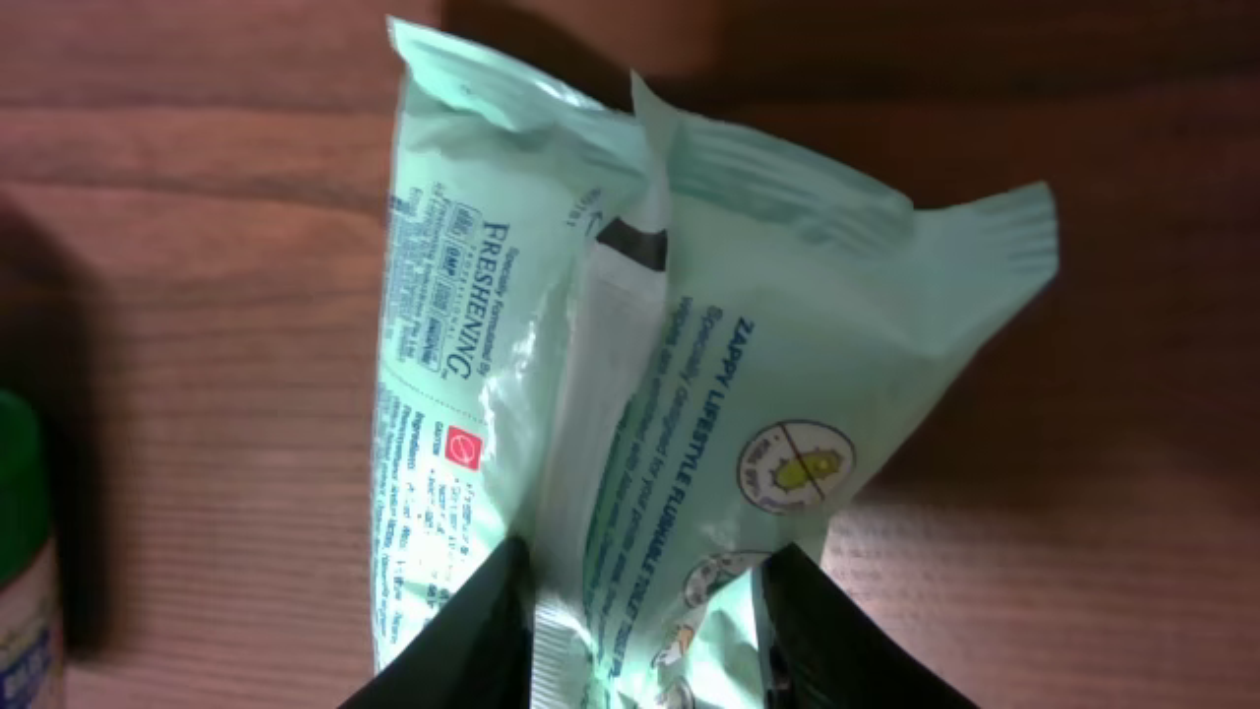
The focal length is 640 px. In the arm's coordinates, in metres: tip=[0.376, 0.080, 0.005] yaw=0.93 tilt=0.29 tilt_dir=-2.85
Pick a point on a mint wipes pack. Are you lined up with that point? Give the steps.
Mint wipes pack: pixel (690, 316)
Spot straight below the gripper: (622, 586)
Error right in the image ≈ 0.009 m
Error up in the image ≈ 0.042 m
Image right, in the arm's axes = (cos(yaw), sin(yaw)) = (cos(0.93), sin(0.93)) = (0.598, 0.802)
Image up, in the arm's axes = (-sin(yaw), cos(yaw)) = (-0.802, 0.598)
Move = error right * image right + error up * image up = 0.009 * (0.598, 0.802) + 0.042 * (-0.802, 0.598) = (-0.028, 0.032) m
Goal = tip + move = (0.376, 0.080) + (-0.028, 0.032) = (0.348, 0.112) m
Length of the move = sqrt((-0.028)^2 + 0.032^2) = 0.043 m
Lined up (within 0.02 m)? 0.043 >= 0.02, so no
